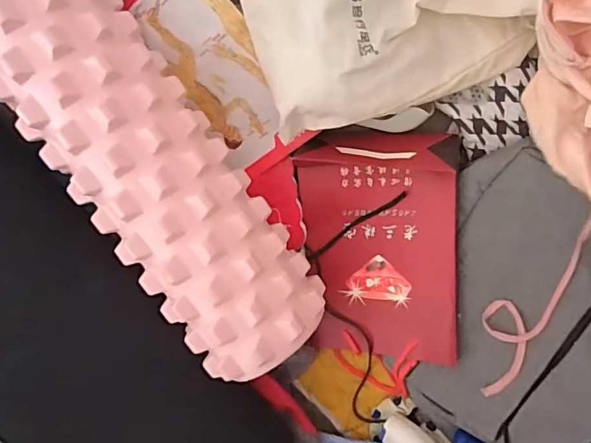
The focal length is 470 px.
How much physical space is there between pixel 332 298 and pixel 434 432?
0.174 meters

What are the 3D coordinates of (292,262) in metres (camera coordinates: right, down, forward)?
(0.000, 0.035, 0.430)

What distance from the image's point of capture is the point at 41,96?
1.257 feet

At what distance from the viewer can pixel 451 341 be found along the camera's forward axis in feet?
1.446

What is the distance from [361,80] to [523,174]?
0.169m

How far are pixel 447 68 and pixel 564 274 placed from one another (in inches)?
8.42

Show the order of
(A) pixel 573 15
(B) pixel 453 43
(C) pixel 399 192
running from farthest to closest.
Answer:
(C) pixel 399 192 > (B) pixel 453 43 > (A) pixel 573 15

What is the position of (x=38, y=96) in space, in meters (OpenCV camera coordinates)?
(-0.189, -0.095, 0.383)

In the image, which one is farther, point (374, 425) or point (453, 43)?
point (374, 425)

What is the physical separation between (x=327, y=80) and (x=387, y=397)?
336mm

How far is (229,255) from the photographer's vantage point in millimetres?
394

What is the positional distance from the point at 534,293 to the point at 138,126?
36.7 centimetres

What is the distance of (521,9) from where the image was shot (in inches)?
14.37

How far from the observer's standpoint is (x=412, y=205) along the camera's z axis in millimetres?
445

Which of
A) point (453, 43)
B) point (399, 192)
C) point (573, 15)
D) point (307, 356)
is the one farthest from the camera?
point (307, 356)

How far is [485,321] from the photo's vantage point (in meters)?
0.435

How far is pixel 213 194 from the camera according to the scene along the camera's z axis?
398 millimetres

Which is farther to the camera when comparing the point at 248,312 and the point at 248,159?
the point at 248,159

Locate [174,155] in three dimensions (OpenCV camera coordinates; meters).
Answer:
(-0.092, -0.053, 0.386)

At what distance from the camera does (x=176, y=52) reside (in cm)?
45.1

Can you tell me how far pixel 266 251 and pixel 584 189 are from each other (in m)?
0.270

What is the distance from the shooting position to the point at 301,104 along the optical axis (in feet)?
1.291

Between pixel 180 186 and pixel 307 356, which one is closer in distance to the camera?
pixel 180 186
